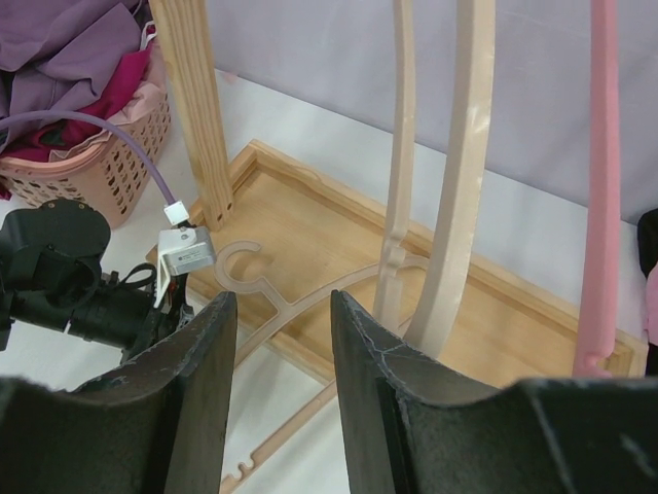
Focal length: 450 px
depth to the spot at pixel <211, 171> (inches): 20
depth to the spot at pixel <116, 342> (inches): 14
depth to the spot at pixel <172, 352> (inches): 3
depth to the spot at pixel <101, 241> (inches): 13
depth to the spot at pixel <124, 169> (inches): 22
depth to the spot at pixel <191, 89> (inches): 16
